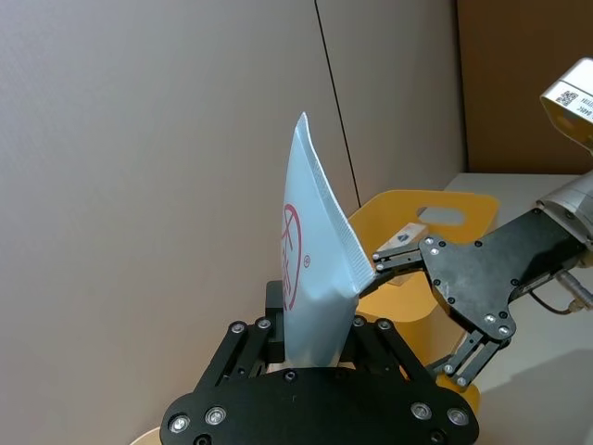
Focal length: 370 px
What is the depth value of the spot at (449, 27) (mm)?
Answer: Its depth is about 783 mm.
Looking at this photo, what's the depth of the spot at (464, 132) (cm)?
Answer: I'd say 91.3 cm.
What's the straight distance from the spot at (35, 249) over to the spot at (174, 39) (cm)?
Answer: It's about 22.8 cm.
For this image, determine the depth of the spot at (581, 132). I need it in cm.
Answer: Looks like 17.4 cm.
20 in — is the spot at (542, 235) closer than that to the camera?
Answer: Yes
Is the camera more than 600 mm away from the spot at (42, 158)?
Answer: No
